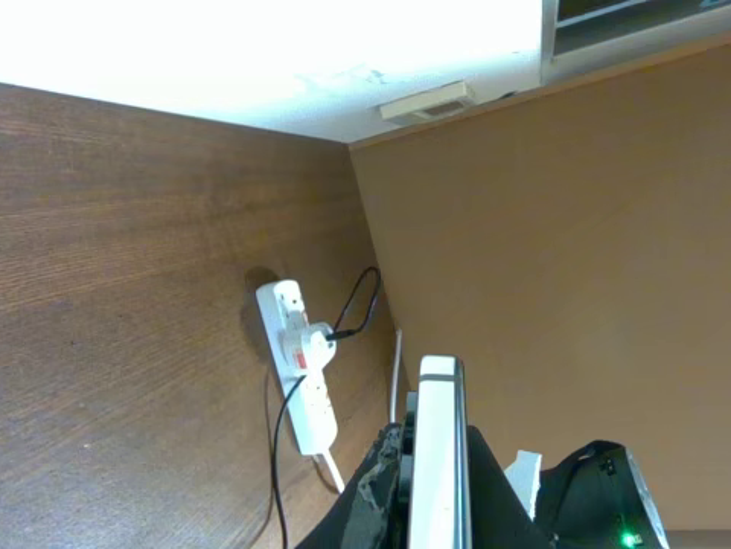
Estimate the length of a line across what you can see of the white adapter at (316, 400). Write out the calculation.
Physical span ≈ 25.4 cm
Edges: (286, 281), (337, 478)
Span in pixels = √((337 − 286)² + (478 − 281)²) = 203 px
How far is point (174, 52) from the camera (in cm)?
35.8
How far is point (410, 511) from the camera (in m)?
0.065
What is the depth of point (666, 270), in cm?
83.8
